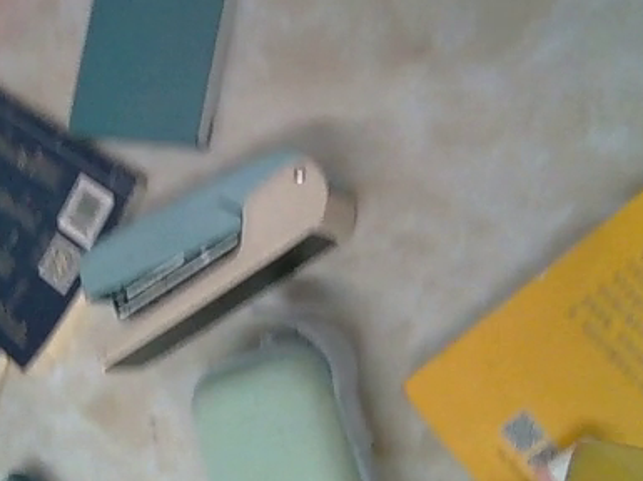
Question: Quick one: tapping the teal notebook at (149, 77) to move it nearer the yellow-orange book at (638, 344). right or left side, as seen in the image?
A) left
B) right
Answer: A

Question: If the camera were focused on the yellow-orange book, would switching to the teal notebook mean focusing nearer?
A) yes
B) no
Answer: B

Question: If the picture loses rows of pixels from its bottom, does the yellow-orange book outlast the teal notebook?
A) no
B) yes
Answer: A

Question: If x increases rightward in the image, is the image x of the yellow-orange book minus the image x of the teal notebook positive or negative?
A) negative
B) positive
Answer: B

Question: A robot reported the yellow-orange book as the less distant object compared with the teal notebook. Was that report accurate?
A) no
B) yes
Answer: B

